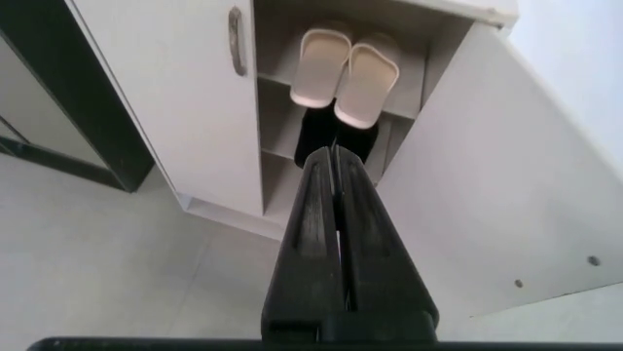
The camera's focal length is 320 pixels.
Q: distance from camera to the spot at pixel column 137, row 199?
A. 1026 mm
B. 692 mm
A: A. 1026 mm
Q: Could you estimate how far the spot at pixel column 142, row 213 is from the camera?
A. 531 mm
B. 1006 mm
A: B. 1006 mm
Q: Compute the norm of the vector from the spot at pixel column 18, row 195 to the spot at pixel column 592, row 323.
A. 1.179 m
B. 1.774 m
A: B. 1.774 m
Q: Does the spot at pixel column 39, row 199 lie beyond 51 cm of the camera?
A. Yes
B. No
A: A. Yes
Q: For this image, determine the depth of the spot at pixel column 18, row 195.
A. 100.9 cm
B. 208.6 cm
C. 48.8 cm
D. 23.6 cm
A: A. 100.9 cm
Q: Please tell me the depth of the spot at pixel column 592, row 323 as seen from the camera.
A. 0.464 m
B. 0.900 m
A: B. 0.900 m
